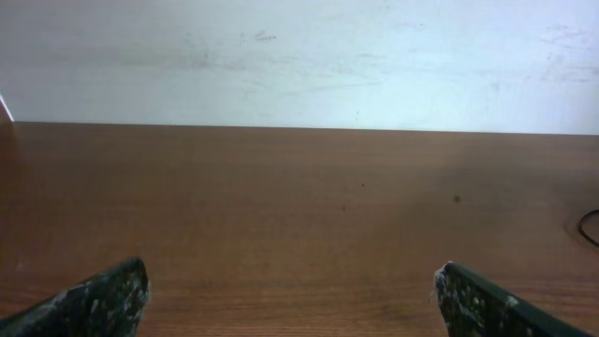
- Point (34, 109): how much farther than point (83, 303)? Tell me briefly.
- Approximately 53.2 cm.
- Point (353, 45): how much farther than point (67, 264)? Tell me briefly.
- Approximately 24.7 cm.
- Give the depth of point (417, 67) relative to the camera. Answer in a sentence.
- The depth is 57.0 cm.
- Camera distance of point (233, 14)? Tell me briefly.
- 51.9 cm from the camera.
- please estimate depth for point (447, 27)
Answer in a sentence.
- It's 53.5 cm away.
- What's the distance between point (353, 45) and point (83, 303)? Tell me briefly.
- Roughly 56.3 cm in a straight line.
